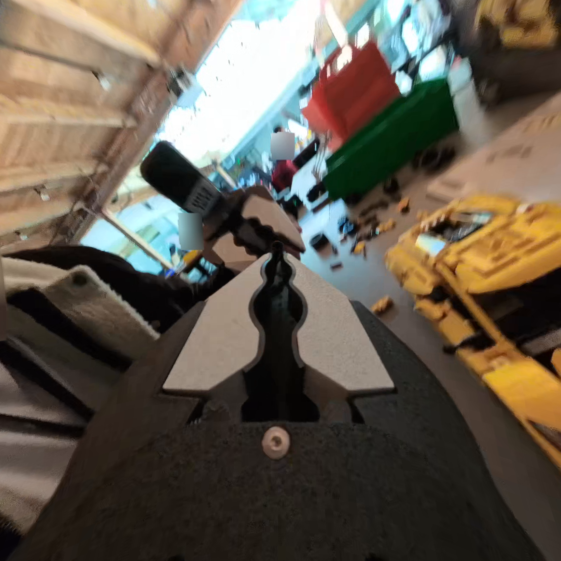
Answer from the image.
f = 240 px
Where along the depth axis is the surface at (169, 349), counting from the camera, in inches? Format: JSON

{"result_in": 3}

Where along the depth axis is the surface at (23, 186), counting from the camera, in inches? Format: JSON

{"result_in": 136}

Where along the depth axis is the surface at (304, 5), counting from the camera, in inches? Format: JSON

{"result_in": 175}

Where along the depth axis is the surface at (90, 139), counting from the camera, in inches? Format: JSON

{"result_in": 165}

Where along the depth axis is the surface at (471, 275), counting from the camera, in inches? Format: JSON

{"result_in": 6}

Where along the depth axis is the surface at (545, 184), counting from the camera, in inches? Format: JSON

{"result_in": 9}

